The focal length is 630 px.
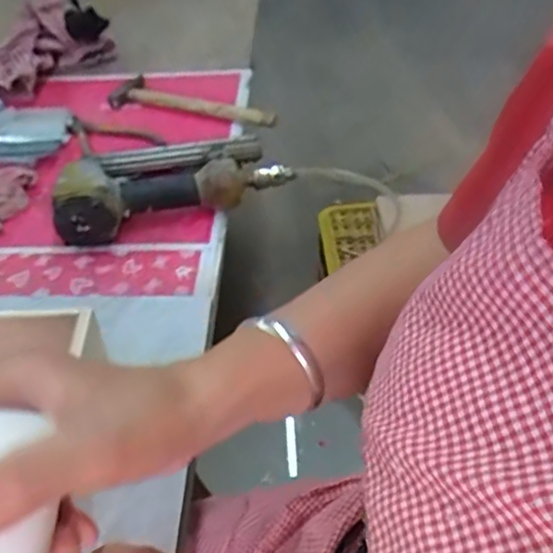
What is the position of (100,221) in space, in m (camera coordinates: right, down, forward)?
(-0.177, -0.055, 0.626)

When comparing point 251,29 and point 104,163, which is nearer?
point 104,163

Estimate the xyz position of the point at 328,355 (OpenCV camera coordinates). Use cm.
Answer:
(2.8, 4.3, 34.3)

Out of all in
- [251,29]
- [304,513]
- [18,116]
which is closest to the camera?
[304,513]

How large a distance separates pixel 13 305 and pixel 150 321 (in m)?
0.137

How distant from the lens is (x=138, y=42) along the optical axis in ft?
3.596

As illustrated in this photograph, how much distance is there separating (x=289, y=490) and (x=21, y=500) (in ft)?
1.165

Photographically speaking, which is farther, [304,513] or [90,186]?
[90,186]

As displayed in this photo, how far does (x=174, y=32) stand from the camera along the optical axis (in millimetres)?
1338

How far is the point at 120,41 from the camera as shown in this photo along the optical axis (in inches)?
40.84

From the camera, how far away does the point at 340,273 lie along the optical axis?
0.377 m

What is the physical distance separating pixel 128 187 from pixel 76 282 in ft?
0.386

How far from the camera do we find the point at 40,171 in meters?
0.769

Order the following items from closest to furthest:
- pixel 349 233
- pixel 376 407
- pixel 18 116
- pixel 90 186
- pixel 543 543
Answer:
1. pixel 543 543
2. pixel 376 407
3. pixel 90 186
4. pixel 18 116
5. pixel 349 233

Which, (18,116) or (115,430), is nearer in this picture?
(115,430)

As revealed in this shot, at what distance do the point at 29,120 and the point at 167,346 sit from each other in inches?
17.89

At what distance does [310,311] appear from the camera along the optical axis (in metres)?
0.354

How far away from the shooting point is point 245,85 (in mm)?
920

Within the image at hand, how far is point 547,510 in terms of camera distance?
17.3 cm

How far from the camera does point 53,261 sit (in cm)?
64.1

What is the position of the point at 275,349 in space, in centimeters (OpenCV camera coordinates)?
(-0.1, 3.8, 32.3)

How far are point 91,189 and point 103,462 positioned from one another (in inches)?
16.41

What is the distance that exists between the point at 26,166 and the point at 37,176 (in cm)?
2.3
